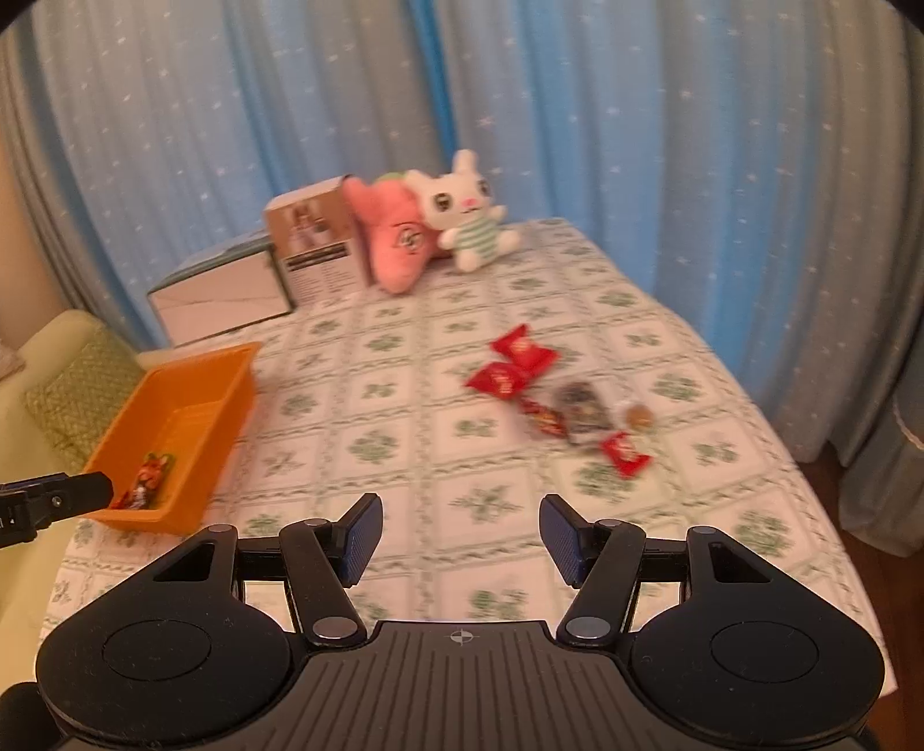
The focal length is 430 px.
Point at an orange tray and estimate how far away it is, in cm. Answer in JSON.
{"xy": [187, 410], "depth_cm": 52.9}
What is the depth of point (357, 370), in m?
0.51
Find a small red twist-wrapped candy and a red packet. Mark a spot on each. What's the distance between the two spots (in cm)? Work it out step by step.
Small red twist-wrapped candy: at (498, 379), depth ≈ 41.5 cm
Red packet: at (514, 345), depth ≈ 45.2 cm
Gap in the image plane ≈ 4.3 cm
Depth gap = 45.2 − 41.5 = 3.7 cm
Straight-line distance = √(gap in the image plane² + depth gap²) = √(4.3² + 3.7²) = 5.7 cm
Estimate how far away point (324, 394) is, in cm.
49.3
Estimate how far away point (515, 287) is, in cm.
59.5
